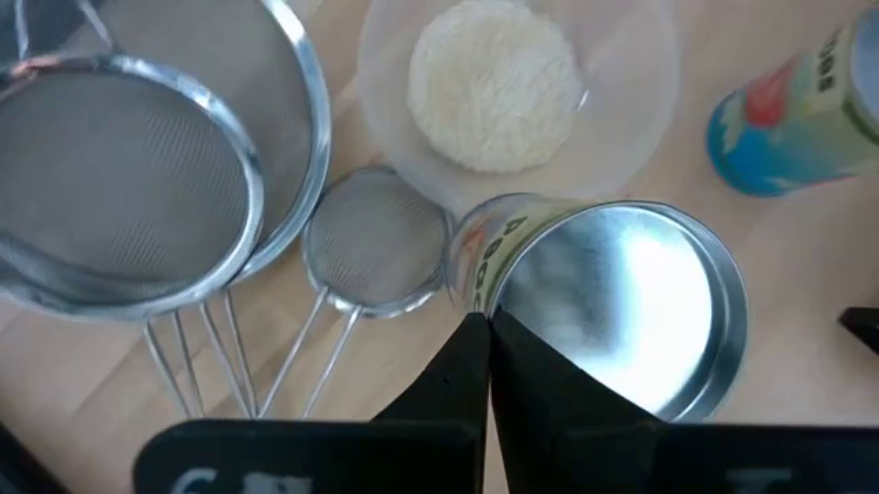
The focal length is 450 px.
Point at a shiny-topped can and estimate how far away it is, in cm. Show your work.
Pixel: (794, 124)
Endpoints: (783, 65), (851, 176)
Size in the image = sqrt((851 - 783)^2 + (176 - 65)^2) = 130 px
Actual size: about 5.8 cm
Distance from the camera = focal length * actual size / size in the image = 450 * 5.8 / 130 = 20.1 cm
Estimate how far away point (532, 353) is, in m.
0.081
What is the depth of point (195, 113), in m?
0.210
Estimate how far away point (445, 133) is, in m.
0.250
